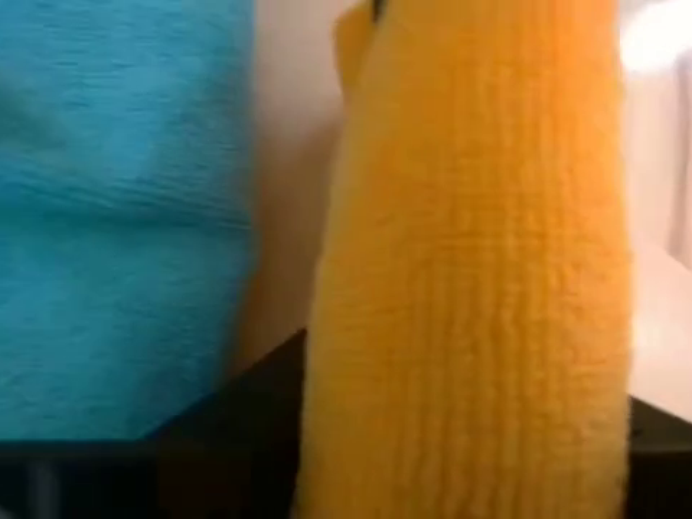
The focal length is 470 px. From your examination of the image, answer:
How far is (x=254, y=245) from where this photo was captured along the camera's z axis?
10.7 centimetres

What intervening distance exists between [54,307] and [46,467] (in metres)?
0.057

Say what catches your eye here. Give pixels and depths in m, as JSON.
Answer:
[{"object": "orange towel", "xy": [466, 418], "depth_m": 0.056}]

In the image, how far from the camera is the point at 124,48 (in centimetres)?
10.2

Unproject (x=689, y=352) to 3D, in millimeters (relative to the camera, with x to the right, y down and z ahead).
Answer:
(136, 37, 178)

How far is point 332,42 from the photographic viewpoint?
147mm

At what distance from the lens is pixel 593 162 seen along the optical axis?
62 millimetres

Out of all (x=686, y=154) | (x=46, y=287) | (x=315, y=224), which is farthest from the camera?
(x=686, y=154)

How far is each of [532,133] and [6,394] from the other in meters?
0.090

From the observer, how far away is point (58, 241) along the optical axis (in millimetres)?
88

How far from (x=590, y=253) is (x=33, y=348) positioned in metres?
0.089

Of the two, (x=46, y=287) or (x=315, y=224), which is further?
(x=315, y=224)

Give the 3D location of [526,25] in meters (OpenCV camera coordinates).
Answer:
(0.025, -0.032, 0.062)

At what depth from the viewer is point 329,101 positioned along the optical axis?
0.140 meters

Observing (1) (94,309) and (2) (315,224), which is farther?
(2) (315,224)

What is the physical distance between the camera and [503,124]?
0.060 metres

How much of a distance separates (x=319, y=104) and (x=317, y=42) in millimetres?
22

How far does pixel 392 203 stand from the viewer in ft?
0.204
